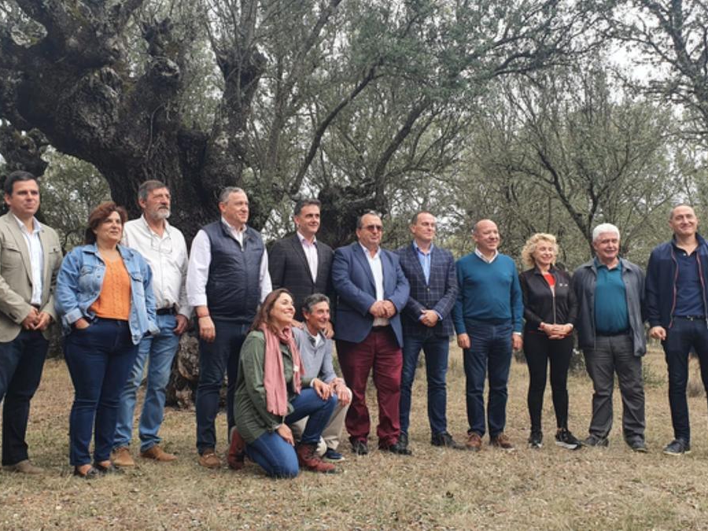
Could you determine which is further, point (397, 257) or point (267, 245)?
point (267, 245)

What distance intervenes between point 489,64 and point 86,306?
8277mm

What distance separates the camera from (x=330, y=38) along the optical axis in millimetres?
11849

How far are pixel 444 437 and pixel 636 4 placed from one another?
986 centimetres

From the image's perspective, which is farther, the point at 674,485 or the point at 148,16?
the point at 148,16

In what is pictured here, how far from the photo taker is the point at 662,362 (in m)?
22.5

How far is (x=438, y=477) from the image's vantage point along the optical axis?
5.45m

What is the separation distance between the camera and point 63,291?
473cm

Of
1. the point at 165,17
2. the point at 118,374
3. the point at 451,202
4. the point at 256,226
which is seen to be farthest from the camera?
the point at 451,202

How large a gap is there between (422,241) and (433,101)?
185 inches

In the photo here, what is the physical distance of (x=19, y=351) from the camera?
15.6ft

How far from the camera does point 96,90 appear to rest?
8.49 metres

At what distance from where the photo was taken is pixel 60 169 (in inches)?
681

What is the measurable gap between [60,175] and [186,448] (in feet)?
43.9

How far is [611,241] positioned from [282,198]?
229 inches

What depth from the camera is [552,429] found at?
8203 mm

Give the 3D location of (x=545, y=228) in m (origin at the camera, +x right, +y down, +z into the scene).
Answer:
(4.83, -0.94, 16.92)

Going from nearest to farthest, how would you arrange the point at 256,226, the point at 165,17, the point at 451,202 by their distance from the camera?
the point at 165,17, the point at 256,226, the point at 451,202

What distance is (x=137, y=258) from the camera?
520 centimetres

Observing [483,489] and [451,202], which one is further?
[451,202]

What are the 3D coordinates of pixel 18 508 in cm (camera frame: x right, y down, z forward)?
(-216, 156, 408)

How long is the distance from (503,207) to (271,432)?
39.6ft

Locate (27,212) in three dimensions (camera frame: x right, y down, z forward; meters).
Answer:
(-2.51, -0.41, 4.88)
